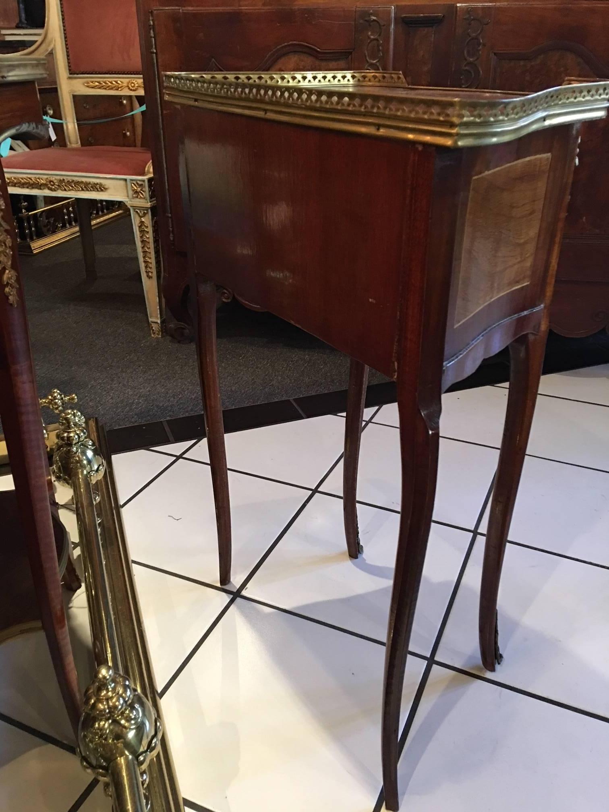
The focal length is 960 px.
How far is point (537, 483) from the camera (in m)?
1.731
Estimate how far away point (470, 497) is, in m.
1.687
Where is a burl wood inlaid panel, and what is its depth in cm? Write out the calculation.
Position in the image: (500, 232)
Opposite edges: (456, 326), (526, 158)
Apparent size = √((526 − 456)² + (326 − 158)²) = 182 px
True size ≈ 18.9 cm
Distance from the camera = focal length × true size ÷ apparent size = 960 × 18.9 ÷ 182 = 99.7 cm
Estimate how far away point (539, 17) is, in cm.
175.6
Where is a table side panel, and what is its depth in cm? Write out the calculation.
Position in the image: (301, 225)
Opposite edges: (184, 106), (396, 330)
Apparent size = √((396 − 184)² + (330 − 106)²) = 308 px
True size ≈ 33.8 cm
Distance from the camera = focal length × true size ÷ apparent size = 960 × 33.8 ÷ 308 = 105.4 cm
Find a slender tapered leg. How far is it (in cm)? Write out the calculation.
Position in the image: (508, 481)
Opposite edges: (483, 664), (529, 333)
Apparent size = √((529 − 483)² + (664 − 333)²) = 334 px
True size ≈ 41.8 cm
Distance from the camera = focal length × true size ÷ apparent size = 960 × 41.8 ÷ 334 = 120.1 cm
